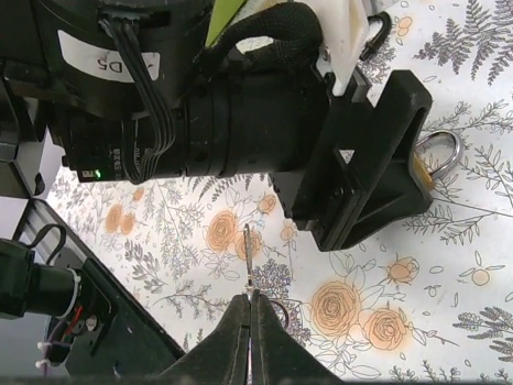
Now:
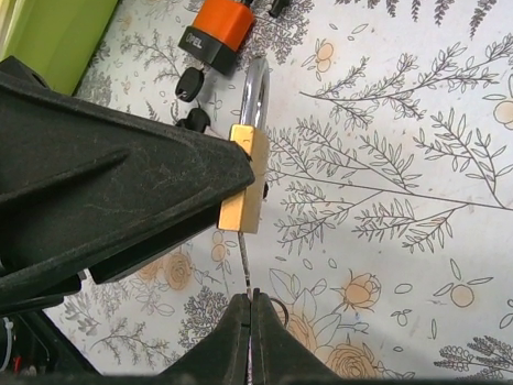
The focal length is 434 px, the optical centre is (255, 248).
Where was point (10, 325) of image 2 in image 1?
[78, 278]
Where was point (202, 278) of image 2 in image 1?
[269, 252]
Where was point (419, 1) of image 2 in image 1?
[478, 66]
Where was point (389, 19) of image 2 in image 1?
[453, 75]
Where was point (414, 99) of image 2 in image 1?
[464, 135]
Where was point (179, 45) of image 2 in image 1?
hidden
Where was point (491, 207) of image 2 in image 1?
[510, 216]
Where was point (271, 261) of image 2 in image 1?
hidden
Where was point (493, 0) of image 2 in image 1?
out of view
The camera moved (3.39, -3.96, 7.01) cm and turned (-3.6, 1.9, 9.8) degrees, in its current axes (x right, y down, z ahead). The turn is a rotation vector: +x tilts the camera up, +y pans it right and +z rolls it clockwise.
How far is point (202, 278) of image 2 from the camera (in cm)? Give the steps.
Same point in image 1: (269, 252)
Lens distortion: small
With the camera's turn undone = (269, 252) rotated by (3.6, -1.9, -9.8) degrees = (253, 224)
Parallax in y = 224 - 278 = -54 px
Pixels from centre = 224 - 248 = -24 px
Depth = (focal length * move down - pixels from centre * move ahead) / parallax = (434 * (-3.96) - (-24) * 7.01) / (-54) = (-1718.64 - (-168.24)) / (-54) = -1550.4 / (-54) = 28.7 cm
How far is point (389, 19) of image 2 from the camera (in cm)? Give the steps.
Same point in image 1: (453, 75)
Lens distortion: small
With the camera's turn undone = (453, 75) rotated by (3.6, -1.9, -9.8) degrees = (407, 14)
Parallax in x = 407 - 389 = 18 px
Pixels from centre = 407 - 255 = 152 px
Depth = (focal length * move right - pixels from centre * move ahead) / parallax = (434 * 3.39 - 152 * 7.01) / 18 = (1471.26 - 1065.52) / 18 = 405.74 / 18 = 22.5 cm
